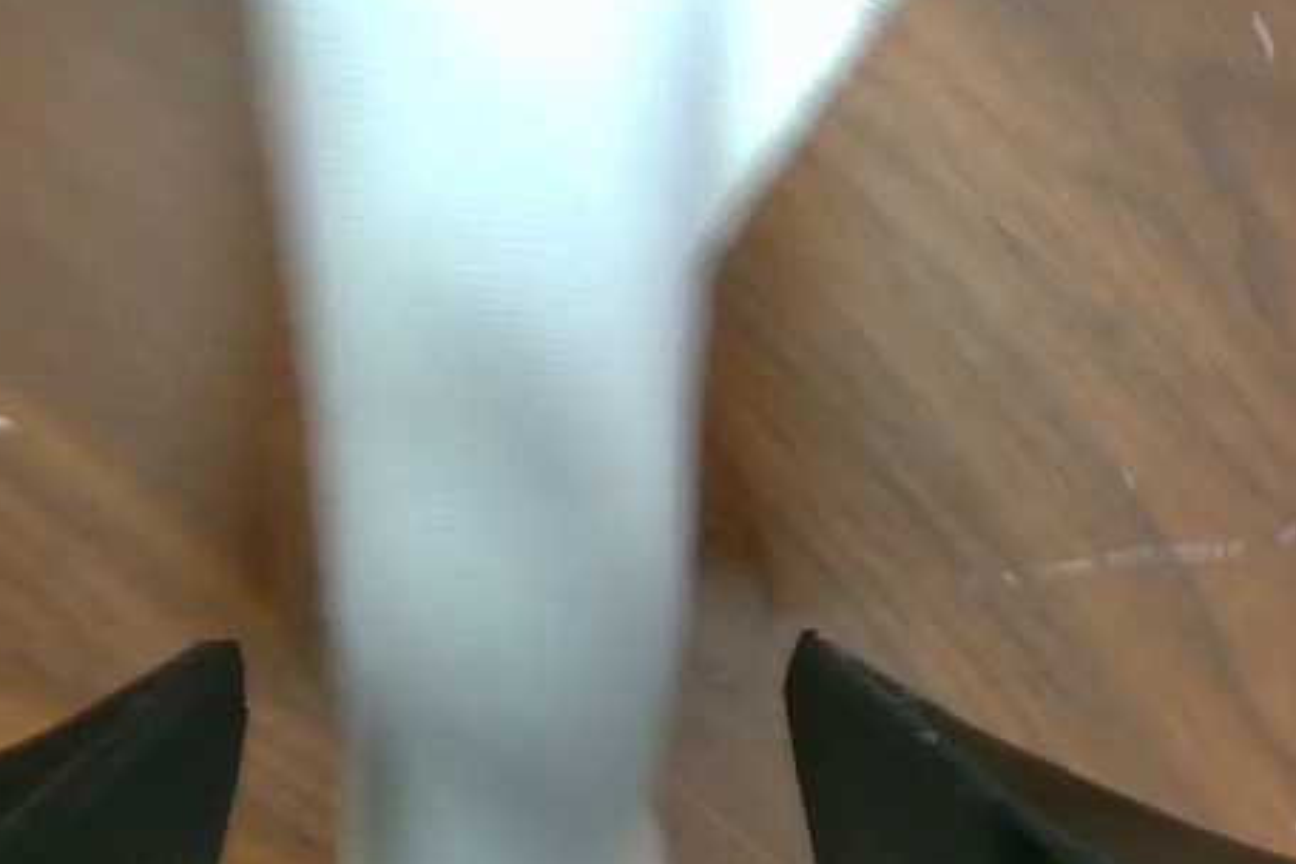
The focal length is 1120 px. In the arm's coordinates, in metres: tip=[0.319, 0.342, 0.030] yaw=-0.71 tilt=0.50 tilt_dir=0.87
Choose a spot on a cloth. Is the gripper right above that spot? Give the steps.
Cloth: at (552, 44)
Where the gripper would land: (512, 663)
Gap right in the picture ≈ 0.005 m
Gap up in the picture ≈ 0.075 m
Picture right, in the arm's axes = (cos(yaw), sin(yaw)) = (cos(-0.71), sin(-0.71)) = (0.758, -0.652)
Picture up, in the arm's axes = (-sin(yaw), cos(yaw)) = (0.652, 0.758)
Move = gap right * picture right + gap up * picture up = 0.005 * (0.758, -0.652) + 0.075 * (0.652, 0.758) = (0.053, 0.054) m
Target = tip + move = (0.319, 0.342) + (0.053, 0.054) = (0.372, 0.396) m
Length of the move = sqrt(0.053^2 + 0.054^2) = 0.076 m
Lined up (within 0.02 m)? 0.076 >= 0.02, so no
